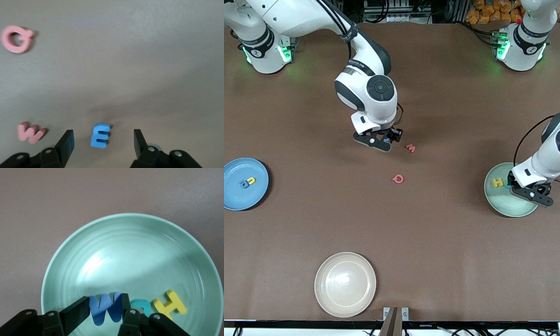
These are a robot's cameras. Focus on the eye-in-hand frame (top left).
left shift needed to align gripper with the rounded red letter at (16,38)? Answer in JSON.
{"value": true}
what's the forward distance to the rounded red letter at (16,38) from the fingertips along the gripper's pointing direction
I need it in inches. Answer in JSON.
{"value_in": 1.0}
